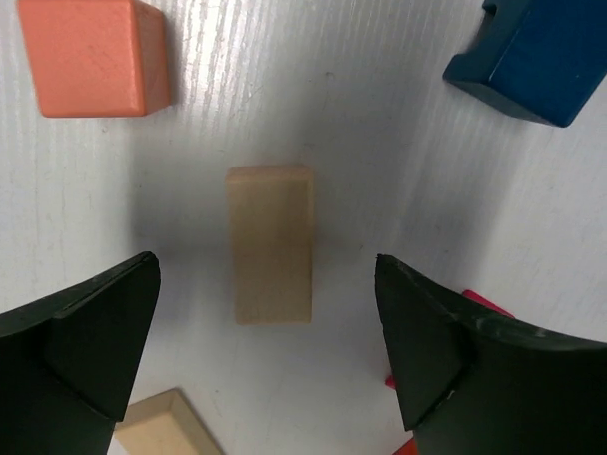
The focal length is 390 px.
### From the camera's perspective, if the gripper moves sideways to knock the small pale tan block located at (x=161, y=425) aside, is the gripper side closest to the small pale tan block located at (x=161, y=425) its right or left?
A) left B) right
A

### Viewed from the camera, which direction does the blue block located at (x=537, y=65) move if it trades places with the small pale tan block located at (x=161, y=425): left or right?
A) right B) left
B

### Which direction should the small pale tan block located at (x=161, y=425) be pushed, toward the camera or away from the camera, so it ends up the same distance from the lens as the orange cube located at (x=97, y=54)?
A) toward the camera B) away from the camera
A

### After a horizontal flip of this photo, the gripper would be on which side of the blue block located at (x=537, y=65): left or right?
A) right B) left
A

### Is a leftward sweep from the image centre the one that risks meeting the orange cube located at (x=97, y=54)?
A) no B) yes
B

